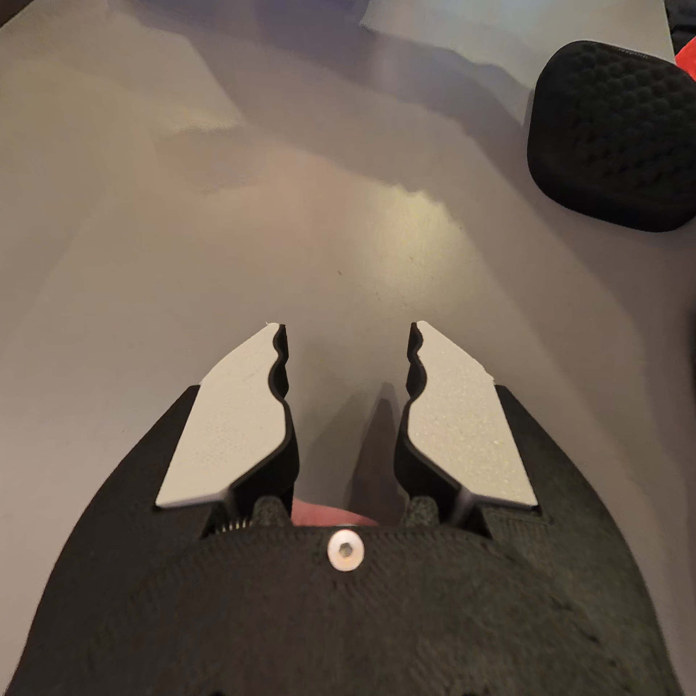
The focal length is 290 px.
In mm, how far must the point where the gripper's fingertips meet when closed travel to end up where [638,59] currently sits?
347

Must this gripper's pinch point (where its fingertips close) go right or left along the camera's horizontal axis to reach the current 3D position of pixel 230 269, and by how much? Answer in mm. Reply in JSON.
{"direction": "left", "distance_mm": 73}

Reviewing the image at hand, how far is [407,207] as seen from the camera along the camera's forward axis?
0.204 meters

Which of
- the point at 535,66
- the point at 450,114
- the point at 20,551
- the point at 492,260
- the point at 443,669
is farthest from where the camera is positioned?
the point at 535,66

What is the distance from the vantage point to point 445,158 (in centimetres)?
22.2

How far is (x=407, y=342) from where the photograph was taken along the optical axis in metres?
0.171

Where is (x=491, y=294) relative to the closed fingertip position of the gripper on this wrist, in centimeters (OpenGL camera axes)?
(9.1, 2.4, -4.3)

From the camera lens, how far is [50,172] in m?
0.194

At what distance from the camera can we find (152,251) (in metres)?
0.179

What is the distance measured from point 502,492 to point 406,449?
0.021m

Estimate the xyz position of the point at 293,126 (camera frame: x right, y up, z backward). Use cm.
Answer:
(-4.1, 16.9, -22.3)

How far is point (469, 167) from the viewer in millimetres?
221

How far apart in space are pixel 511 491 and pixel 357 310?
0.129 metres

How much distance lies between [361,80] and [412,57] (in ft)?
0.193

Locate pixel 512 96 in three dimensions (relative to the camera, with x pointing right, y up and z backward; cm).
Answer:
(14.2, 21.6, -25.1)

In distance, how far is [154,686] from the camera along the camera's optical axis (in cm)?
3.7

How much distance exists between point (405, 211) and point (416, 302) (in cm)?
7.1

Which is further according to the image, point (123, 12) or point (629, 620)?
point (123, 12)

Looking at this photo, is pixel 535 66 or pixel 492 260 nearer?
pixel 492 260

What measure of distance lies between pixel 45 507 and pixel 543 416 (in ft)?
0.817

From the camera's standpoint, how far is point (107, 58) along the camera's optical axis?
0.233 m

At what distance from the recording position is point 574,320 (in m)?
0.183

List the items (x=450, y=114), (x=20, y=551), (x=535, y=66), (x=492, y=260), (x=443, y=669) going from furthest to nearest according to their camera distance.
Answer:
(x=535, y=66)
(x=450, y=114)
(x=492, y=260)
(x=20, y=551)
(x=443, y=669)

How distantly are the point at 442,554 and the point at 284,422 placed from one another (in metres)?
0.046

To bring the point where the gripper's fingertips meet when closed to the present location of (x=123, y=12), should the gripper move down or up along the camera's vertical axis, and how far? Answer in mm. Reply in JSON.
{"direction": "up", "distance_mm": 280}

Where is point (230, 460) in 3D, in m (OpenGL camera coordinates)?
(-0.027, -0.026, -0.068)
